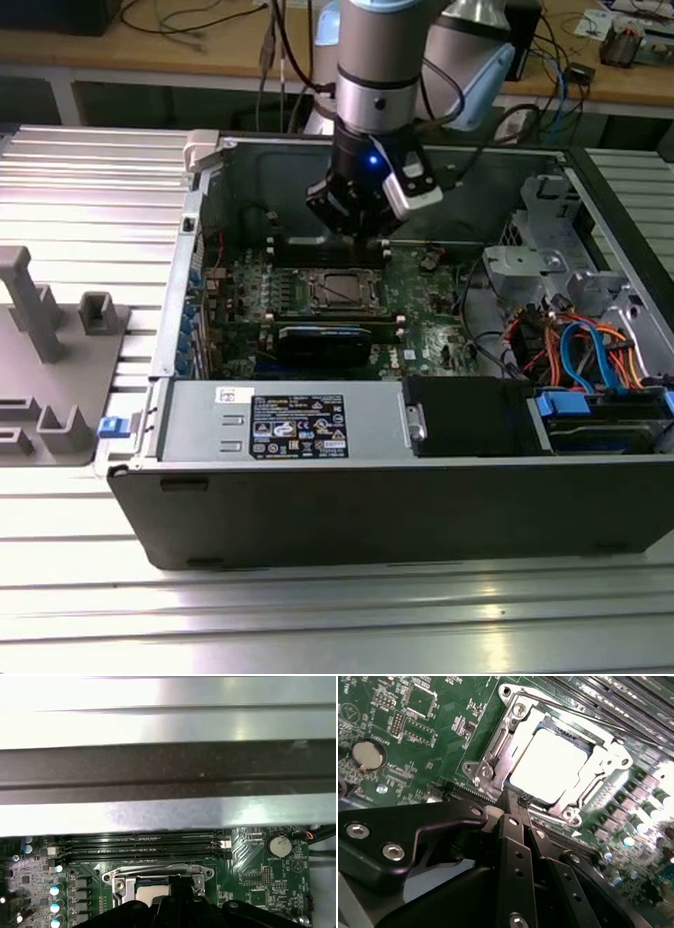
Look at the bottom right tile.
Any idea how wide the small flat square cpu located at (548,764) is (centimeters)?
That'd be about 4.3 cm.

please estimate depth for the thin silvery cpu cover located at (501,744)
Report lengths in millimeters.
Maybe 162 mm.

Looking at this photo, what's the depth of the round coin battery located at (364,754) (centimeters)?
The camera is 16.8 cm from the round coin battery located at (364,754).

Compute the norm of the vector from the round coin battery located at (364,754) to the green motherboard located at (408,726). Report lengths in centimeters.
Looks like 3.6 cm.

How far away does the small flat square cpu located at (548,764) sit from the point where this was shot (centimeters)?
Maybe 16.5 cm.

